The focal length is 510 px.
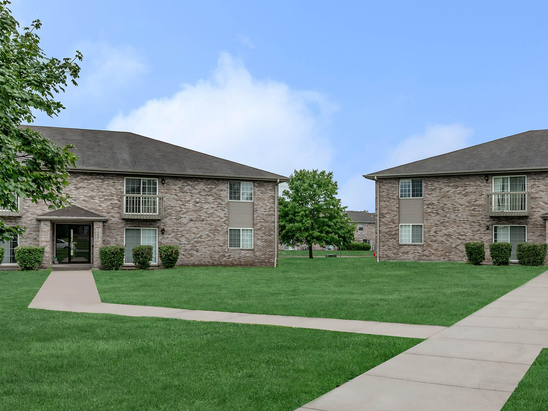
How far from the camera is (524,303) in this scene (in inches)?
473

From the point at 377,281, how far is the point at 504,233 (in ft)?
49.7

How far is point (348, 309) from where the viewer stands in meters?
11.0

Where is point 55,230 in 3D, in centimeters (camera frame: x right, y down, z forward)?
(-1202, 140, 2855)

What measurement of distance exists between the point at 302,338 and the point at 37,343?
4.05 m

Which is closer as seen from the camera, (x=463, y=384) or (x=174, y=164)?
(x=463, y=384)

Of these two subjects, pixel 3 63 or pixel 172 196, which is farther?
pixel 172 196

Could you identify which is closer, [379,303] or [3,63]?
[3,63]

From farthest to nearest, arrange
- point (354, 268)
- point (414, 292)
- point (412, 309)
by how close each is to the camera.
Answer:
point (354, 268) > point (414, 292) > point (412, 309)

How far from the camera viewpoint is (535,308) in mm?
11131

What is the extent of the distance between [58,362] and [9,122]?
365 cm

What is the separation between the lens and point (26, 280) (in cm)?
1989

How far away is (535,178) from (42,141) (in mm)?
27388

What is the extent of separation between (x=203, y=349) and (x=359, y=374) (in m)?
2.45

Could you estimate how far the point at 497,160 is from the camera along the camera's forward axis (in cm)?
3027

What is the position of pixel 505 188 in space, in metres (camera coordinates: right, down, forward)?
(13.71, -1.03, 29.49)

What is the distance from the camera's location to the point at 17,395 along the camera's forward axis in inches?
210

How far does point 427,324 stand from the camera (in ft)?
29.9

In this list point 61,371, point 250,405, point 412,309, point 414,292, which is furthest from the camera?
point 414,292

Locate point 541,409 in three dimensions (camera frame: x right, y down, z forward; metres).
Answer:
(2.50, 1.90, 4.54)

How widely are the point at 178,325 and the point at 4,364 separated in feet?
10.5

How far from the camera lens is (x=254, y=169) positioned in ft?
106

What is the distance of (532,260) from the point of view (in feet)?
88.1
